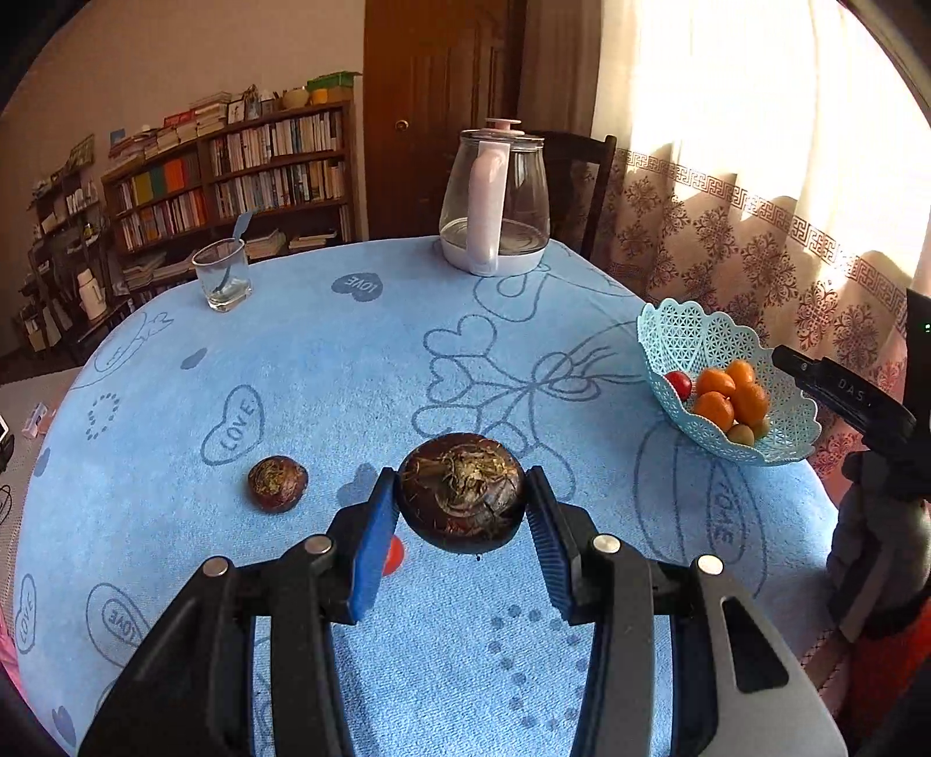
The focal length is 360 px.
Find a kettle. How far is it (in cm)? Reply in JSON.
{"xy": [486, 237], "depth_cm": 37.3}
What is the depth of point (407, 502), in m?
0.104
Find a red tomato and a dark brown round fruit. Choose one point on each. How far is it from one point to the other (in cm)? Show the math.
Red tomato: at (680, 379), depth ~ 27.5 cm
Dark brown round fruit: at (460, 498), depth ~ 9.8 cm
Difference across the image ~ 19.7 cm
Depth difference = 27.5 - 9.8 = 17.7 cm
Total distance = sqrt(difference across the image**2 + depth difference**2) = sqrt(19.7**2 + 17.7**2) = 26.5 cm
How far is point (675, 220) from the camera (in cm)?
75.8
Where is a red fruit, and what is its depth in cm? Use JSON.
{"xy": [399, 555], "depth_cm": 17.7}
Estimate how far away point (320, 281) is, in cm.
42.6
